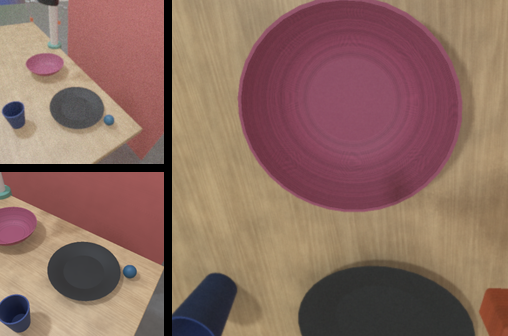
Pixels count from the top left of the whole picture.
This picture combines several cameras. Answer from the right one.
What is the cup's position relative to the fingertips, in the tool frame? In m, please.
Left: 0.14 meters, then down: 0.25 meters, then forward: 0.20 meters
How far should the hand move laterally to line up with the plate at pixel <384, 318>? In m, please.
Right: 0.07 meters
Is the plate at pixel <384, 318> beyond where the jaws end up after a 0.1 meters advance along their pointing direction? Return a boolean.
True
From the hand camera, give the plate at pixel <384, 318>'s vertical offset from the gripper centerline. In m, please.
Down: 0.29 meters
